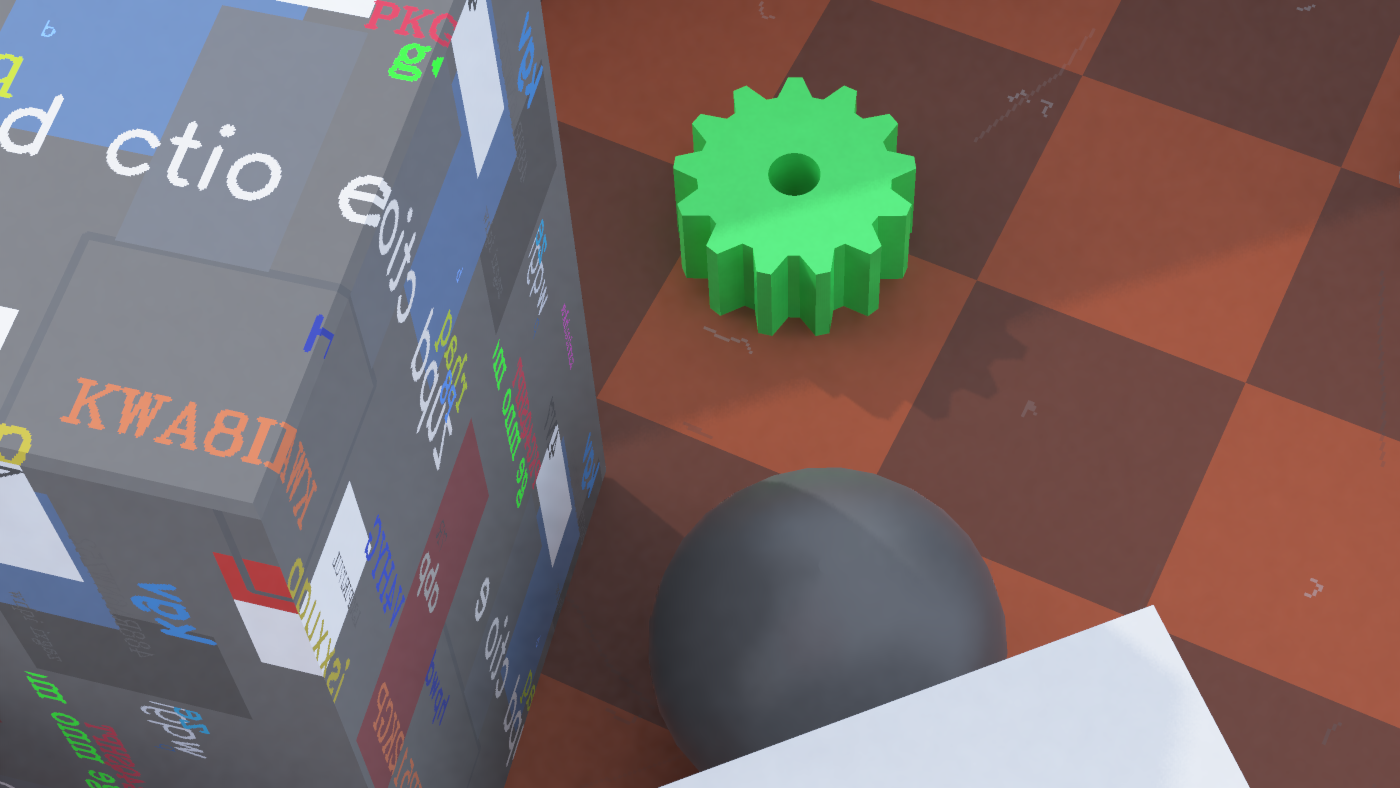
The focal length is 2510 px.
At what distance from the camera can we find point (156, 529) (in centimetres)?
19.4

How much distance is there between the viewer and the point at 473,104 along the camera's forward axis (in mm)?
220

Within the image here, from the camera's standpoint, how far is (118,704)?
0.759ft

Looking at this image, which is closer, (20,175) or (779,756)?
(20,175)

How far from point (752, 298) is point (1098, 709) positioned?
0.341 feet

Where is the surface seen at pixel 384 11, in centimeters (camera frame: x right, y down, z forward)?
(-2.6, -3.2, 21.0)

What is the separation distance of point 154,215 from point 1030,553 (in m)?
0.140

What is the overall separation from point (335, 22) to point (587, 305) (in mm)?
120

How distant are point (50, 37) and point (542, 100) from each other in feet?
0.169

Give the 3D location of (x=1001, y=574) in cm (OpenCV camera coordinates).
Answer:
(3.7, 2.2, 30.6)

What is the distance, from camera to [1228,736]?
29.4 centimetres

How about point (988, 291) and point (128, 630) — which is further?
point (988, 291)

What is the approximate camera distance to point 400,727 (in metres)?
0.240

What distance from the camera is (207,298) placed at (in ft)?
0.644

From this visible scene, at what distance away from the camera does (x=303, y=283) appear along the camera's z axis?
197 millimetres

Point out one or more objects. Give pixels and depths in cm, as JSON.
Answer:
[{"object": "gear", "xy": [794, 206], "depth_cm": 31.7}]

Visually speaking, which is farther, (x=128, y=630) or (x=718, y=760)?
(x=718, y=760)

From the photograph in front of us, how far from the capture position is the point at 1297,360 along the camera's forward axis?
1.049ft
